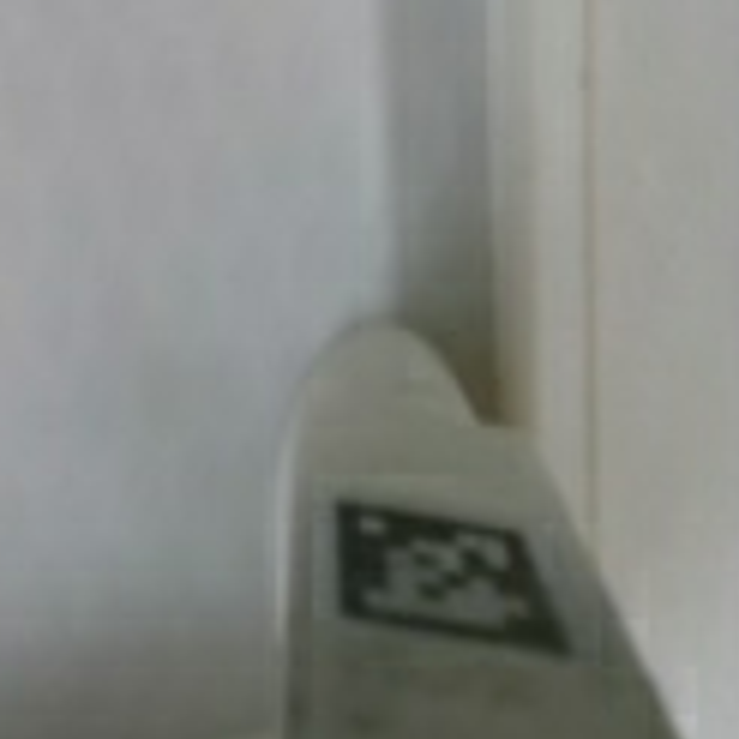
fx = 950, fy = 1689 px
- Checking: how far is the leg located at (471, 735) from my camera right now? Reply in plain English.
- 2.6 inches.
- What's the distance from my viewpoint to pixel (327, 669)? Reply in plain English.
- Its depth is about 2.7 inches.
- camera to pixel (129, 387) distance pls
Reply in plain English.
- That's 5.6 inches.
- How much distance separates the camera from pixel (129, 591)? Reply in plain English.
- Depth: 5.7 inches.
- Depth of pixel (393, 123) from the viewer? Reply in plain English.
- Maybe 5.6 inches.
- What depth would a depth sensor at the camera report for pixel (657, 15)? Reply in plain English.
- The camera is 4.7 inches from pixel (657, 15).
